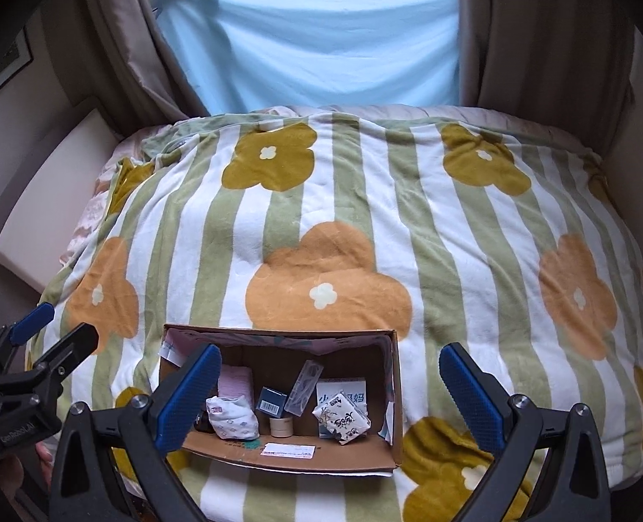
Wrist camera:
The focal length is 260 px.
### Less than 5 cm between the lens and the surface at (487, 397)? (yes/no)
No

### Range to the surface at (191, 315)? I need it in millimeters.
Approx. 432 mm

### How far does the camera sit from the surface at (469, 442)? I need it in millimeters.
Approx. 227 mm

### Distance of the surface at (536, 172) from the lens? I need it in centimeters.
Approx. 42.4 cm

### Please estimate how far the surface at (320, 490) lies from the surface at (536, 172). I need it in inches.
Approx. 28.4 in

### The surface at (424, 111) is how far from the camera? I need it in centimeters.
Approx. 59.4 cm

